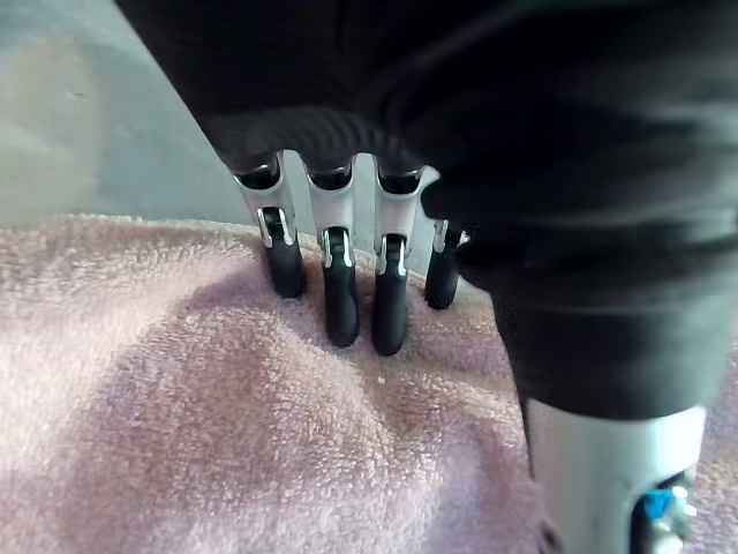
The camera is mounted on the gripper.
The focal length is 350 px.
Work out which of the towel near (231, 439) and the spot at pixel (486, 202) is closer to the camera.
spot at pixel (486, 202)
How far from the camera would you say the spot at pixel (428, 409) is in cm? Number only.
11.0
Quick one: depth of the spot at pixel (460, 371) in cm? Number only.
11.9
Compute the depth of the spot at pixel (542, 382) in camera coordinates. Use cm. Number only.
5.8
how far between the spot at pixel (542, 382) and the towel near (231, 439)
Use cm. Number only.
8.5
What distance separates the spot at pixel (305, 417) from the camera in cm? Number only.
10.4
please estimate depth for the spot at pixel (235, 329)
Use cm. Number only.
11.2
Determine the distance from the spot at pixel (486, 202) to the spot at pixel (74, 521). Use cm. Number only.
13.0
